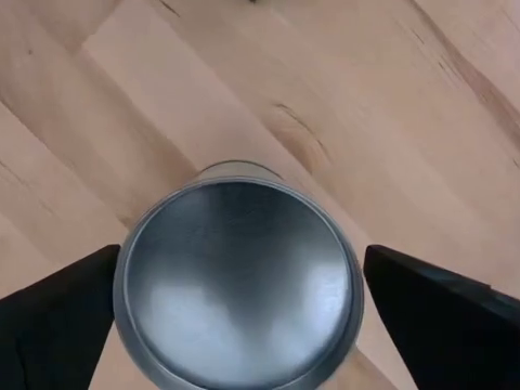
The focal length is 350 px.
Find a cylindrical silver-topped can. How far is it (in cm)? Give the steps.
Pixel: (238, 294)
Edges: (116, 275), (360, 275)
Size in the image = 360 - 116 = 244 px
True size ≈ 6.5 cm
Distance from the camera = focal length * true size / size in the image = 350 * 6.5 / 244 = 9.3 cm
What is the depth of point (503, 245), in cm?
18.1
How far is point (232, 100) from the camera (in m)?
0.180
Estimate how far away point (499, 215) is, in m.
0.179
